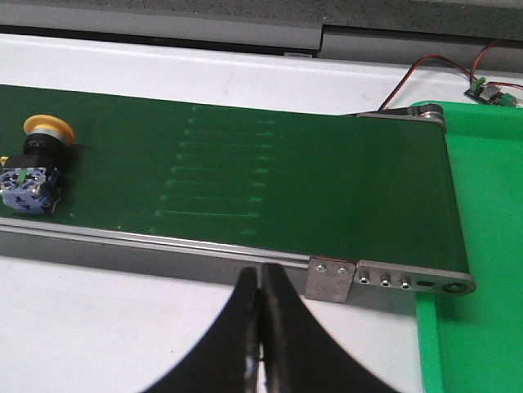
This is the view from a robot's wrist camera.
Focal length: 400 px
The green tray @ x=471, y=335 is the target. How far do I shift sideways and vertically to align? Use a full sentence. The lateral and vertical move bringing the gripper in line with the green tray @ x=471, y=335 is 15.9 centimeters to the right and 14.5 centimeters down.
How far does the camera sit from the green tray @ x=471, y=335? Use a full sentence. In this image, the depth of the green tray @ x=471, y=335 is roughly 31.2 centimeters.
